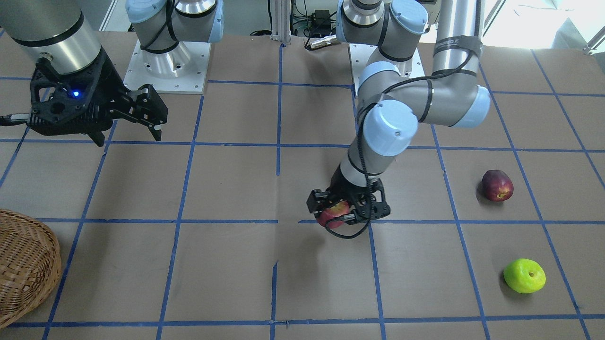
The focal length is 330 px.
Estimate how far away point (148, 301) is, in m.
0.74
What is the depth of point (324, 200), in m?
0.67
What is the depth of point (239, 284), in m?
0.77
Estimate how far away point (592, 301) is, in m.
0.79
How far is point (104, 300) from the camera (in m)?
0.74
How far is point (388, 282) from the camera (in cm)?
79.1
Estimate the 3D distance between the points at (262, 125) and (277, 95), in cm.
13.0
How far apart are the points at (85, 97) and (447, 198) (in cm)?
85.0
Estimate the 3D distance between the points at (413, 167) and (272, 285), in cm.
51.4
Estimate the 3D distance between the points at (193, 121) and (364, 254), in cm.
63.1
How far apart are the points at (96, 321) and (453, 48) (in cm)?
89.9
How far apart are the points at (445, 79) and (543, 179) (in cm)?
62.3
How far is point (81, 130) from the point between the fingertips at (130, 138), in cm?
16.2
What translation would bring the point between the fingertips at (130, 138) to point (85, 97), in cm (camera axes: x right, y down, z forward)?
3.9, -2.9, -17.0
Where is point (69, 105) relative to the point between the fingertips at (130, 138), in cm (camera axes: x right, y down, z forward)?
2.4, -1.8, -17.5
